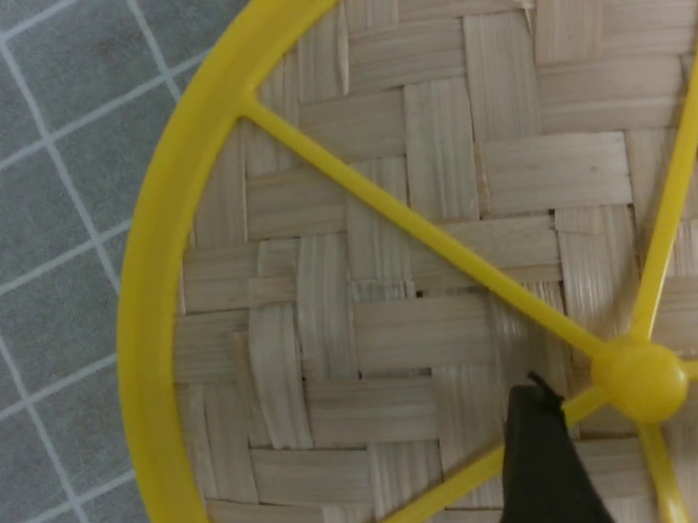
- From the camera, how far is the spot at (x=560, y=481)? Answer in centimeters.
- Approx. 8.5 centimeters
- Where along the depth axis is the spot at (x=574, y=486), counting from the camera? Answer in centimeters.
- Approx. 8.4 centimeters
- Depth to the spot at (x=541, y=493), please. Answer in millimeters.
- Approx. 83 millimeters
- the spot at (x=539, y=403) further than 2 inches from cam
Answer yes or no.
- Yes
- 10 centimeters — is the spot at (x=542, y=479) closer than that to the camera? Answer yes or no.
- Yes
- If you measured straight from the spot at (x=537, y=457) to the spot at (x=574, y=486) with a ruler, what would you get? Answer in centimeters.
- Approx. 0.7 centimeters
